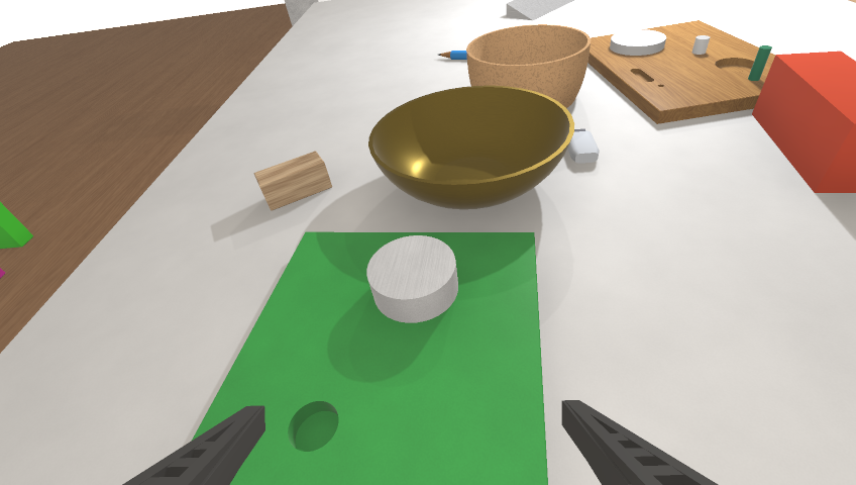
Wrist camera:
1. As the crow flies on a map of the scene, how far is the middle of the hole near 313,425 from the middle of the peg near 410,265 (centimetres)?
8.4
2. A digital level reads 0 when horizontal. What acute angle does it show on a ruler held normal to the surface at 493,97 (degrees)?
17
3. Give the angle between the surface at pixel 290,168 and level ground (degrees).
2
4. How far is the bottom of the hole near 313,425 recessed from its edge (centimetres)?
0.9
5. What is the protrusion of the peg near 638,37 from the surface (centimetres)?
0.9
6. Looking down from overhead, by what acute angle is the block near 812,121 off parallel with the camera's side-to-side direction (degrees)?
79
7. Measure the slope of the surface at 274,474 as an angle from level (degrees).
0
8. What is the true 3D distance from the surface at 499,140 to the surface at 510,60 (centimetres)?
15.2
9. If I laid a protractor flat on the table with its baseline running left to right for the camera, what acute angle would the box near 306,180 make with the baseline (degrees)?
29
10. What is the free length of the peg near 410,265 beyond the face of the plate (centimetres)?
1.8
